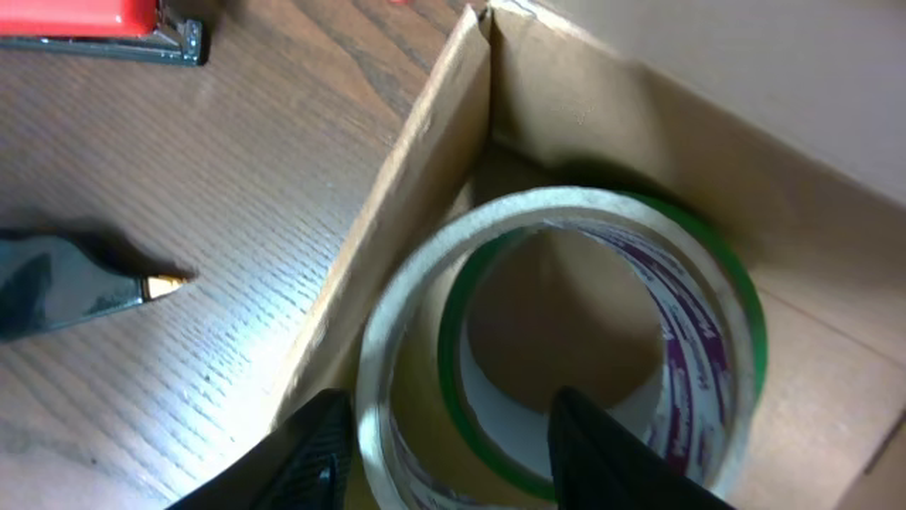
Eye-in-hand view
If I want the fingers aimed exactly at the red stapler at x=118, y=29, how do I shift them without going forward?
Answer: Left 10.4 cm, up 7.6 cm
How far is it, along the gripper's heading, from the fingertips to the red stapler at x=118, y=29?
Answer: 8.6 cm
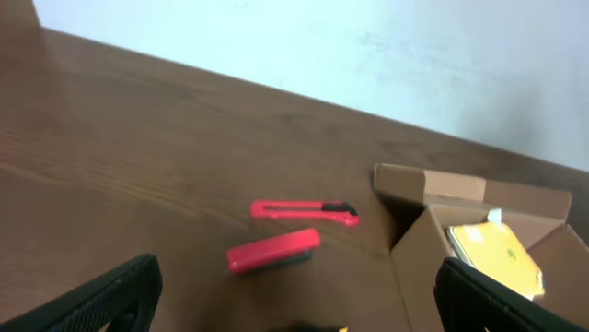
How far is it, along the gripper's heading, from the fingertips to the red cutter at x=336, y=211?
Answer: 26.8 cm
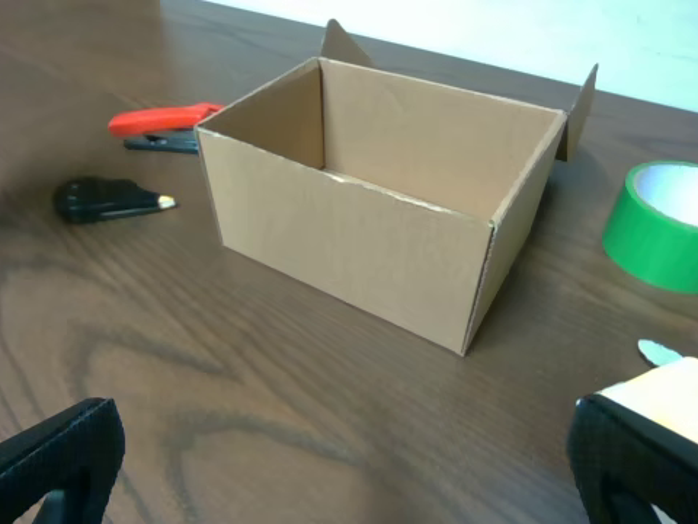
How far is it, along the gripper's heading, from the fingertips to the red stapler at x=153, y=130?
Answer: 38.0 cm
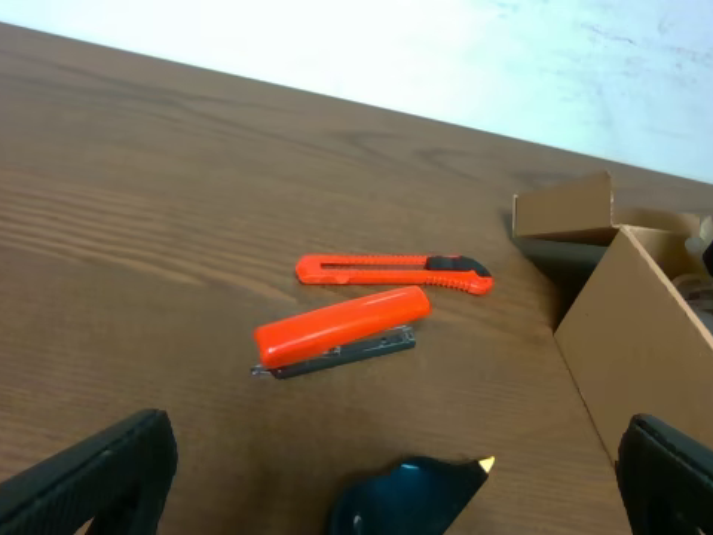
How far is it, along the gripper's heading, from the fingertips to the red cutter at x=455, y=272?
Answer: 25.4 cm
